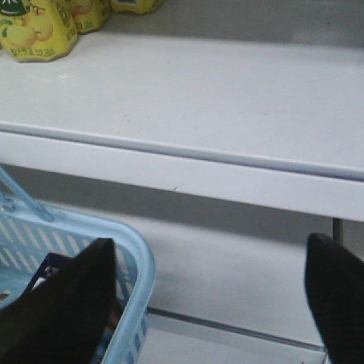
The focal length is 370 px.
Give the distance from the end effector fingertips to the cookies @ 44,268. (in cm) No need to be exact. Number only.
28
